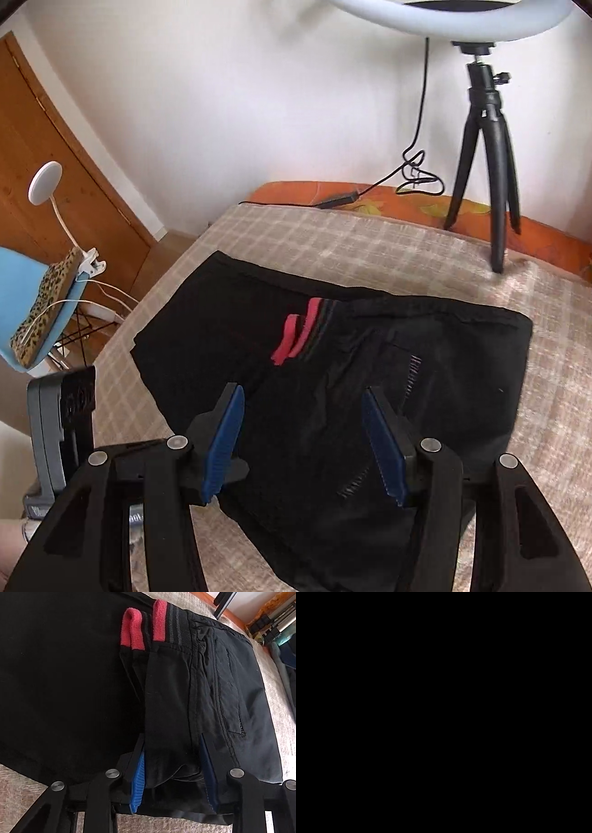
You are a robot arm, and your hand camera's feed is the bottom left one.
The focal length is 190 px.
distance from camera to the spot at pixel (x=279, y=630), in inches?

roughly 13.1 inches

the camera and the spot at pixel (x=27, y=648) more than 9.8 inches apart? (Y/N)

N

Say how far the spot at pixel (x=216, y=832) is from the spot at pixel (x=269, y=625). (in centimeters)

roughly 45.5 centimeters

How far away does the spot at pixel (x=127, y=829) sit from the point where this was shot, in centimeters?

roughly 11.6 centimeters

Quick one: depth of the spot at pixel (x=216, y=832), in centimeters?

roughly 14.5 centimeters

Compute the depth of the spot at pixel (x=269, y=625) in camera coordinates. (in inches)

roughly 13.7 inches

